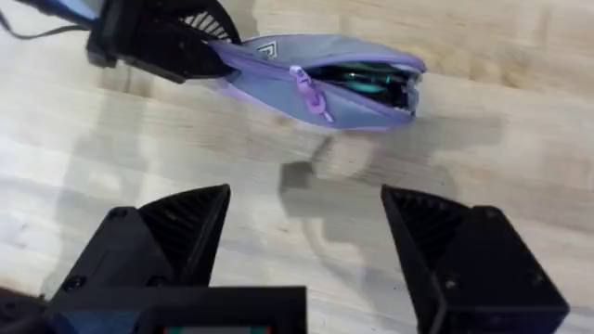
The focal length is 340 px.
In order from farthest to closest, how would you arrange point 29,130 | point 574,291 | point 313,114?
point 29,130 → point 574,291 → point 313,114

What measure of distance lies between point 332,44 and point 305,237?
0.22m

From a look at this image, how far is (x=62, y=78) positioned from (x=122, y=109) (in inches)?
3.62

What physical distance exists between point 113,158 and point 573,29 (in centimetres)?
54.4

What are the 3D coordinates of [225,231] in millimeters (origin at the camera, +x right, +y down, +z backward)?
(-93, 85, -416)

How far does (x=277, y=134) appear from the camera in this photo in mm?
401

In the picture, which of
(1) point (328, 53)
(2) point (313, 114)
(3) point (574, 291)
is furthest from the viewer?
(3) point (574, 291)

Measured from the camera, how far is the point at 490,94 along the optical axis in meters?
0.37

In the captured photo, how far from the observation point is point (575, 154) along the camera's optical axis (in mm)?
359

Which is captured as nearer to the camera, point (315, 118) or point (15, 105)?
point (315, 118)

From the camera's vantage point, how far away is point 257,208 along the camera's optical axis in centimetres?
40.9

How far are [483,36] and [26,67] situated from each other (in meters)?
0.56

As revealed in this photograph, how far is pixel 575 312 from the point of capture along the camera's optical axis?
0.37 meters

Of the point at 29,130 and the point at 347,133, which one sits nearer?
the point at 347,133

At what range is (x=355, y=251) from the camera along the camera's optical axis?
0.40 metres

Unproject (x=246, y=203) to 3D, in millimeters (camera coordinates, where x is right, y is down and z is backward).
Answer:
(-66, 50, -411)

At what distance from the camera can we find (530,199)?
1.206 feet

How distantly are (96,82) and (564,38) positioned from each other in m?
0.54

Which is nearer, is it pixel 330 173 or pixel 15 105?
pixel 330 173

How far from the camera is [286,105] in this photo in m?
0.34

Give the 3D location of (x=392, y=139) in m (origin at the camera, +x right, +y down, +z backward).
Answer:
(0.103, -0.026, -0.384)

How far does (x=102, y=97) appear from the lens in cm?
42.8

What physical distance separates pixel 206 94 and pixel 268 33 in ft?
0.34
